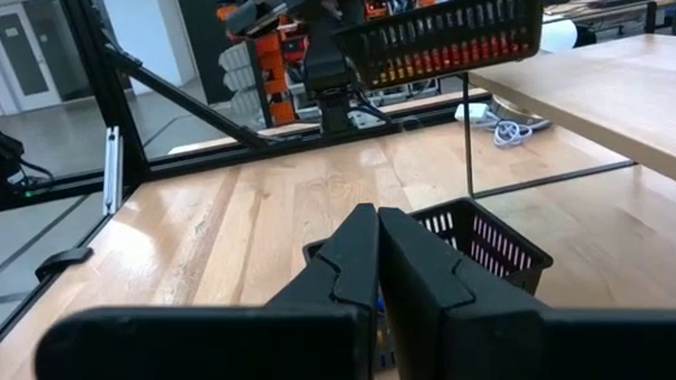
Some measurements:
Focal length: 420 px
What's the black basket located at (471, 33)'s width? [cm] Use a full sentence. The black basket located at (471, 33) has a width of 5.2 cm.
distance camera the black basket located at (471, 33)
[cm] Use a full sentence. Seen from the camera, the black basket located at (471, 33) lies at a depth of 30.9 cm.
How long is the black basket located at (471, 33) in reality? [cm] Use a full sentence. The estimated length of the black basket located at (471, 33) is 13.8 cm.
